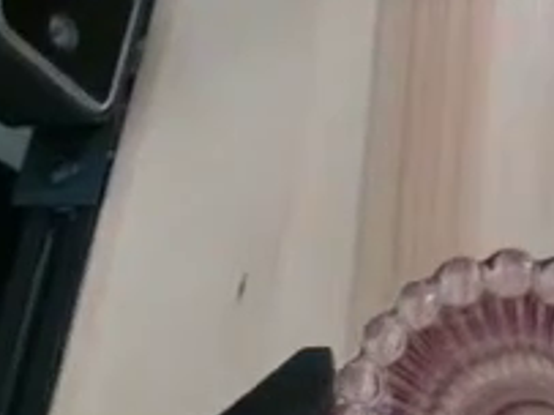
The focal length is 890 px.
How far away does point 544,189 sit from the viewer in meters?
0.198

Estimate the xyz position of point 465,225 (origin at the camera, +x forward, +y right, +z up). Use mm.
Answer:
(201, 44, -4)

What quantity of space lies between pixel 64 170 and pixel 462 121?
0.103 m

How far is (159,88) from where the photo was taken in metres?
0.250

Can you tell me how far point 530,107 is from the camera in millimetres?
208

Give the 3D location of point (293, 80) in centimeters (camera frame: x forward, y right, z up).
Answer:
(23.6, 0.5, 3.3)

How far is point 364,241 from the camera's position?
0.685 feet

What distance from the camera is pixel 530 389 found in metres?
0.092

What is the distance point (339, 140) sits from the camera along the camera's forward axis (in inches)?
8.78

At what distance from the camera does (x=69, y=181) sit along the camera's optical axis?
0.240 m

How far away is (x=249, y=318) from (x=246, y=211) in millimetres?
28

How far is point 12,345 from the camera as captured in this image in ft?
0.754

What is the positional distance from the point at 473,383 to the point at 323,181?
12.9cm

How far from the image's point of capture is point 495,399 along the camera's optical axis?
93 mm

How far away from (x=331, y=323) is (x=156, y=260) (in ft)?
0.163

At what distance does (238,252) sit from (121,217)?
3.5 centimetres

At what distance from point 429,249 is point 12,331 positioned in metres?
0.106

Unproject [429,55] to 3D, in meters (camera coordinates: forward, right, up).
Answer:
(0.224, 0.039, 0.039)
